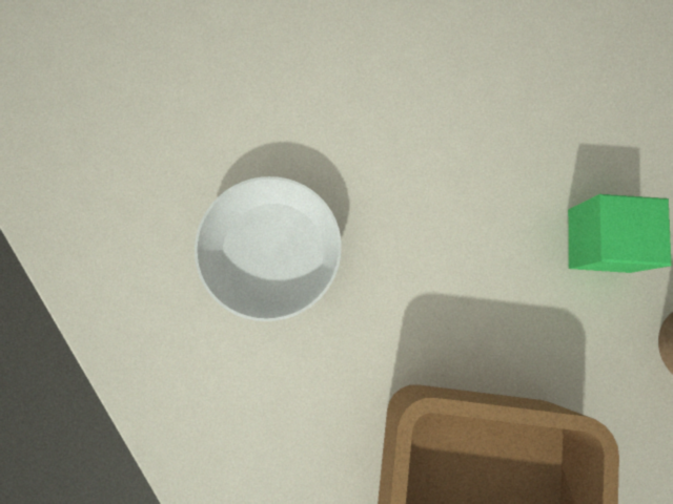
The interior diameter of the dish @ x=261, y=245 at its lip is 75 millimetres.
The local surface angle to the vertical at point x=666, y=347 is 0°.
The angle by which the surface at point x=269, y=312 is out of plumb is 24°.
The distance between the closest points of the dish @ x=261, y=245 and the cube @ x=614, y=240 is 132 millimetres.
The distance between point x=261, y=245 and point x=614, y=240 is 187 millimetres.
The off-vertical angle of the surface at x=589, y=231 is 0°.
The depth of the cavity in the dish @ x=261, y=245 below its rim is 19 millimetres.
